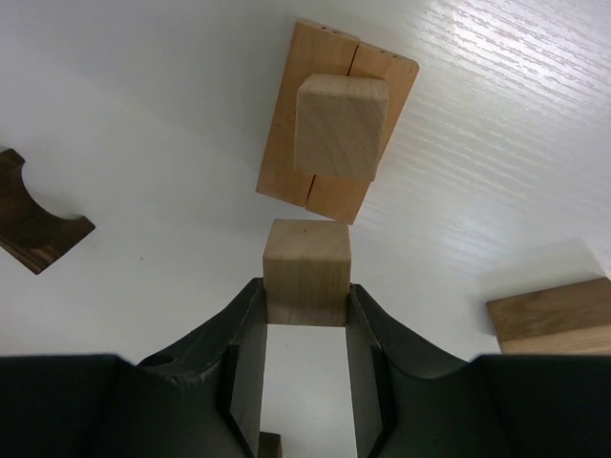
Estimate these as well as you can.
If a curtain were drawn across the photo starting from the right edge, would the dark brown arch block seen at (34, 236) be hidden before the centre is?

no

Under the convention that brightness falls off with distance from the lens in a depth image, which object shows up more dimly, the dark brown arch block seen at (34, 236) or the tan cube seen at (306, 257)?

the dark brown arch block

If the camera's view of one object were obstructed by the other after lining them up, which would be getting obstructed, the dark brown arch block seen at (34, 236) or the tan cube seen at (306, 257)?

the dark brown arch block

If the photo were rotated 180 degrees, would the dark brown arch block seen at (34, 236) be to the right or left of the tan cube seen at (306, 257)?

right

